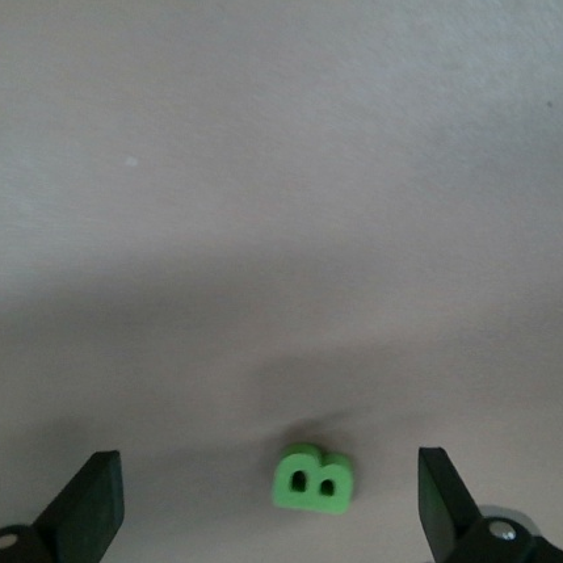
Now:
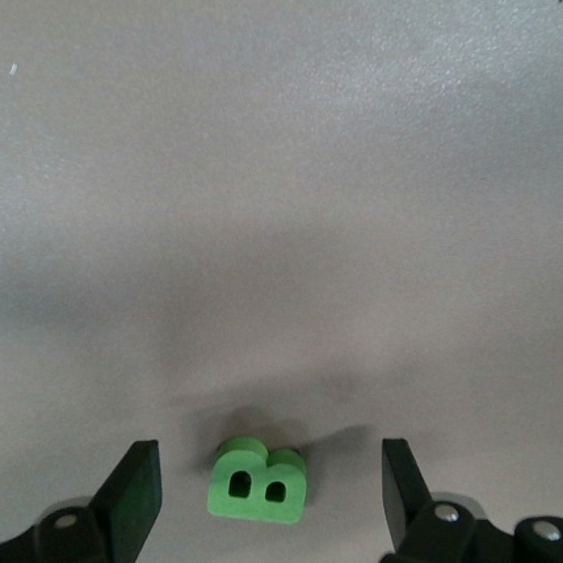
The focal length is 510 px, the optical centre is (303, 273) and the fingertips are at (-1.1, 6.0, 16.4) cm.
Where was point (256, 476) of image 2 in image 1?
[311, 474]
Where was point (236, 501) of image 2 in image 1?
[296, 495]
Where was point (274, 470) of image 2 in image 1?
[326, 470]
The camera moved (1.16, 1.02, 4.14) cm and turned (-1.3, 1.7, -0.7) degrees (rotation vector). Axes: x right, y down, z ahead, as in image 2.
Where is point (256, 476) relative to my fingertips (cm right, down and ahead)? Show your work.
In image 1: (311, 474)
Lens distortion: small
With the camera's turn undone = (311, 474) rotated by (1.3, -1.7, 0.7) degrees = (293, 461)
Disparity in x = 293 - 256 = 37 px
Pixels from centre = 293 - 303 = -10 px
Depth = (focal length * move right - pixels from centre * move ahead) / disparity = (510 * 1.16 - (-10) * 4.14) / 37 = (591.6 - (-41.4)) / 37 = 633 / 37 = 17.1 cm
Right of the camera = (x - centre x) * depth / focal length = (256 - 303) * 17.1 / 510 = -1.6 cm
Down from the camera = (y - centre y) * depth / focal length = (476 - 273) * 17.1 / 510 = 6.8 cm
From the fingertips = (right, down, depth) - fingertips = (-1.6, 6.8, 17.1) - (-1.1, 6.0, 16.4) = (-0.5, 0.8, 0.7) cm
Between the fingers? maybe
